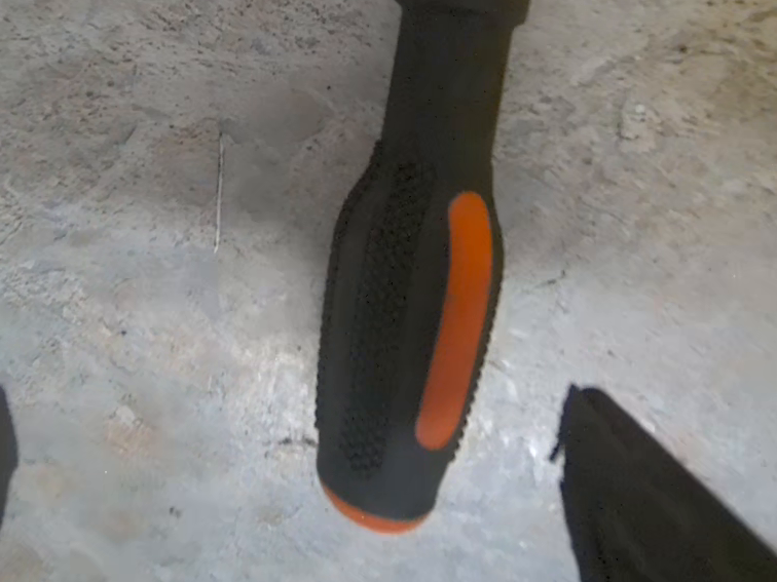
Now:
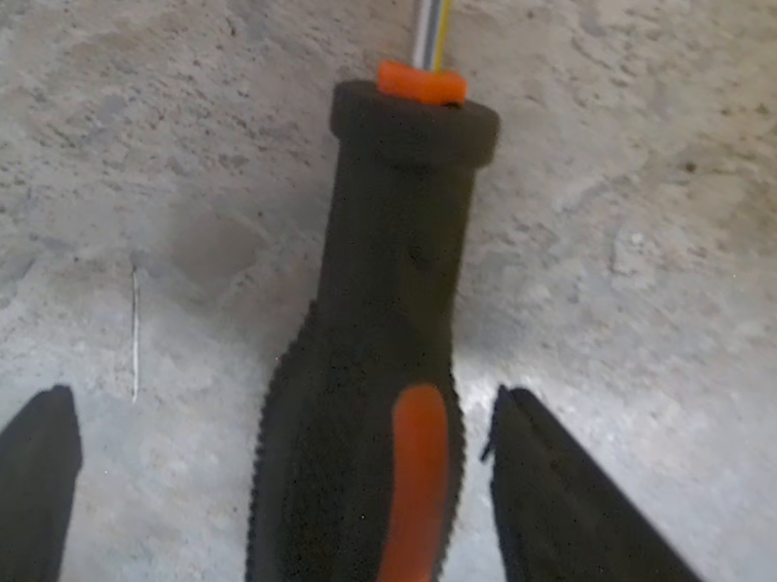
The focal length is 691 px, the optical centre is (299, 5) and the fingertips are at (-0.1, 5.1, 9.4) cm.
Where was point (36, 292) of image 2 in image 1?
[136, 155]
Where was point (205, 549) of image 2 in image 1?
[272, 384]
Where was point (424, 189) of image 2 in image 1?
[473, 30]
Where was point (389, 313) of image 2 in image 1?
[444, 132]
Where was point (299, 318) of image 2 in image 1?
[359, 172]
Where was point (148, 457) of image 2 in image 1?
[225, 301]
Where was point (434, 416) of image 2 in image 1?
[481, 225]
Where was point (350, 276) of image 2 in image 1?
[413, 98]
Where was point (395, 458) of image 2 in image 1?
[451, 250]
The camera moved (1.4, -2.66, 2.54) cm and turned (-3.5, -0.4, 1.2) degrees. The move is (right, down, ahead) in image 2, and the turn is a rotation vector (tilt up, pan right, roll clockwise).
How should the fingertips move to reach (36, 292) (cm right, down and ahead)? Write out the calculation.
In image 1: (136, 155)
Lens distortion: small
Corrected for the turn = (136, 155) rotated by (3.5, 0.4, -1.2) degrees = (146, 114)
Parallax in y = 114 - 292 = -178 px
Pixels from centre = 114 - 5 = 109 px
Depth = (focal length * move down - pixels from centre * move ahead) / parallax = (691 * (-2.66) - 109 * 2.54) / (-178) = (-1838.06 - 276.86) / (-178) = -2114.92 / (-178) = 11.9 cm
Right of the camera ≈ -4.5 cm
Down from the camera ≈ 4.6 cm
From the fingertips = (right, down, depth) - fingertips = (-4.5, 4.6, 11.9) - (-0.1, 5.1, 9.4) = (-4.4, -0.5, 2.5) cm
Between the fingers? no
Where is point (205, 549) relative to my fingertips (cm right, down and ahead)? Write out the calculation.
In image 1: (272, 384)
Lens distortion: small
Corrected for the turn = (272, 384) rotated by (3.5, 0.4, -1.2) degrees = (285, 331)
Parallax in y = 331 - 549 = -218 px
Pixels from centre = 331 - 5 = 326 px
Depth = (focal length * move down - pixels from centre * move ahead) / parallax = (691 * (-2.66) - 326 * 2.54) / (-218) = (-1838.06 - 828.04) / (-218) = -2666.1 / (-218) = 12.2 cm
Right of the camera ≈ -1.7 cm
Down from the camera ≈ 9.0 cm
From the fingertips = (right, down, depth) - fingertips = (-1.7, 9.0, 12.2) - (-0.1, 5.1, 9.4) = (-1.6, 3.9, 2.8) cm
Between the fingers? no
